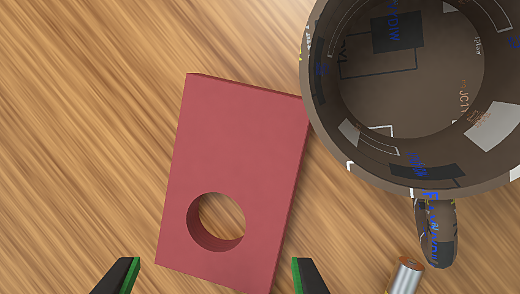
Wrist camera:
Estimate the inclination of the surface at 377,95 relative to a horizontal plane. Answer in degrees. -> 0
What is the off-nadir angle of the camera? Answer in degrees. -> 16
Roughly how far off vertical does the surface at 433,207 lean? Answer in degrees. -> 53
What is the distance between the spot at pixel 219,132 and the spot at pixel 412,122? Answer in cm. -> 9.7
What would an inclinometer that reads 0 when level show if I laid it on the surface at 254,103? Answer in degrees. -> 0
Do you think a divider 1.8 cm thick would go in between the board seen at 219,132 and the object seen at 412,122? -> No
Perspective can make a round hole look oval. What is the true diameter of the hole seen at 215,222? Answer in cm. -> 3.4
